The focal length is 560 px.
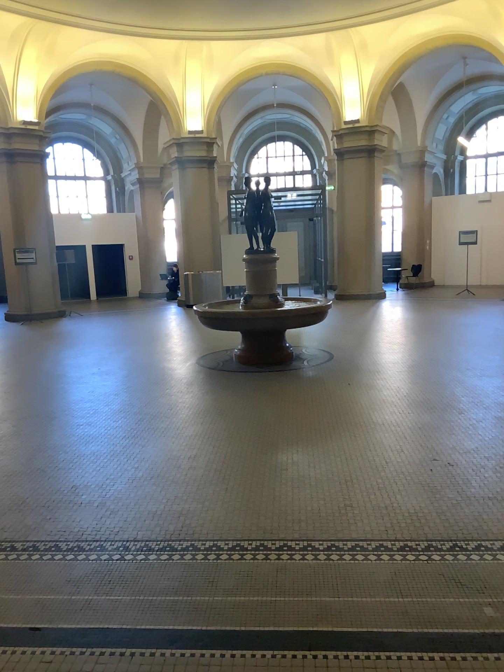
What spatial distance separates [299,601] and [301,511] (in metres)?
0.84

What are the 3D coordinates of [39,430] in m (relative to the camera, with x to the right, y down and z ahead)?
(-1.86, 0.90, 4.90)

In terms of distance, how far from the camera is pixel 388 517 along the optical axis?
10.3 feet

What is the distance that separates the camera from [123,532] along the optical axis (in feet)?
10.2

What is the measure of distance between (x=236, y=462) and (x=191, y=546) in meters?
1.20

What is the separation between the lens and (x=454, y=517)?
3111mm

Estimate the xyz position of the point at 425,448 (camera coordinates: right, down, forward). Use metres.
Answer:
(1.30, 0.90, 4.17)

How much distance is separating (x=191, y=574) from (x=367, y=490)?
1323 millimetres

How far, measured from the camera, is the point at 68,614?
95.1 inches

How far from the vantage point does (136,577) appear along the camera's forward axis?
8.78 feet

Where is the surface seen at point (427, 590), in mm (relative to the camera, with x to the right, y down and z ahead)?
(789, 1168, 2484)

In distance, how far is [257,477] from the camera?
381cm

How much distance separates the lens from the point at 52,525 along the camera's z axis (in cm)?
324

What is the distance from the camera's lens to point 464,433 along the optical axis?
445 centimetres

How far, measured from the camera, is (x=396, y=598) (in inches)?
96.0

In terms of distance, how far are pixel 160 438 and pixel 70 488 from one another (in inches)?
41.4
